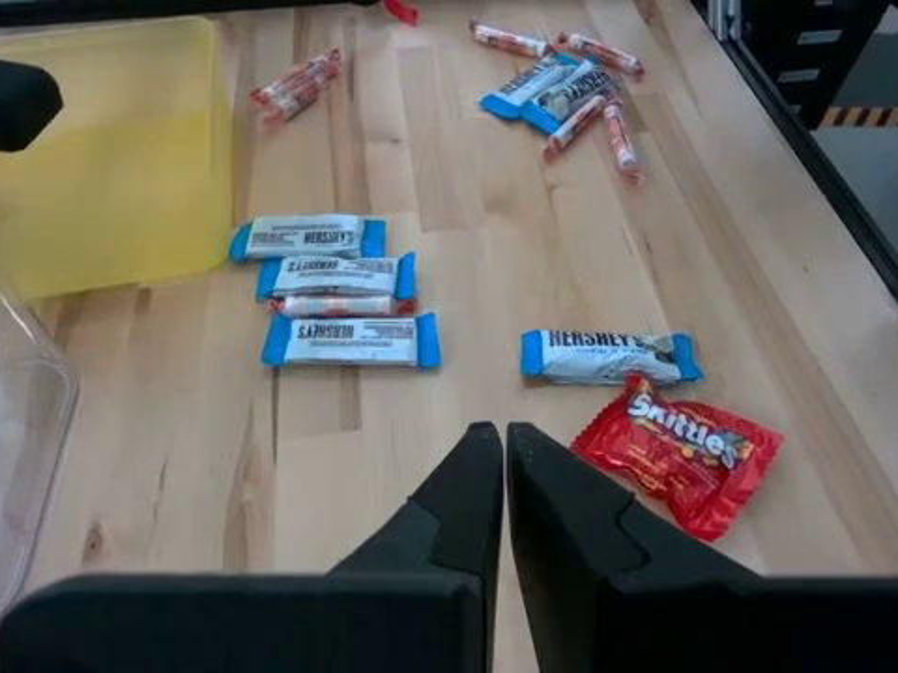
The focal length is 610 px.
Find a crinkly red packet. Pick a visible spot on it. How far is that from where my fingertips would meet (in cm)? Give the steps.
Where the fingertips would meet: pixel (504, 447), depth ≈ 11.0 cm
Crinkly red packet: pixel (691, 449), depth ≈ 28.8 cm
Forward = object depth − fingertip depth = 28.8 − 11.0 = 17.8 cm
Right of the fingertips ≈ 10.5 cm
Down from the fingertips ≈ 3.2 cm
Total distance = √(forward² + right² + down²) = √(17.8² + 10.5² + 3.2²) = 20.9 cm
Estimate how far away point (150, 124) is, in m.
0.454
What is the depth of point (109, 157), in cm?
43.4
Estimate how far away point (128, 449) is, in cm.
30.6
